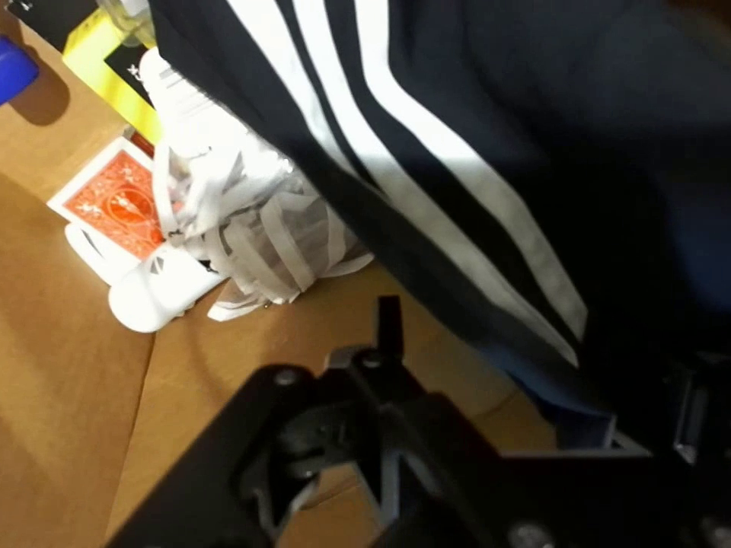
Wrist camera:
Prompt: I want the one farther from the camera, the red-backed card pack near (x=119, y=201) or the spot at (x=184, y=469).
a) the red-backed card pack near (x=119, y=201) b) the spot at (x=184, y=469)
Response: a) the red-backed card pack near (x=119, y=201)

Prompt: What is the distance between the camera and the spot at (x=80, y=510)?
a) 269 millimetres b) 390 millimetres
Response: a) 269 millimetres

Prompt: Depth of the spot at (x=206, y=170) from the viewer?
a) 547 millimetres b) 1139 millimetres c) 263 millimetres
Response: c) 263 millimetres

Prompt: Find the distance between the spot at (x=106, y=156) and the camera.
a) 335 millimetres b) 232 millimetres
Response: a) 335 millimetres

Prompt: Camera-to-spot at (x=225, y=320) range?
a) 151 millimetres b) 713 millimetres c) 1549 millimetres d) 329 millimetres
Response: d) 329 millimetres

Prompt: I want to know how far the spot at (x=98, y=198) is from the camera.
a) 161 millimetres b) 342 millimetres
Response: b) 342 millimetres

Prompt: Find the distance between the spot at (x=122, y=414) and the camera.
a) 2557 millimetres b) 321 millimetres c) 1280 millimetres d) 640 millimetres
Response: b) 321 millimetres

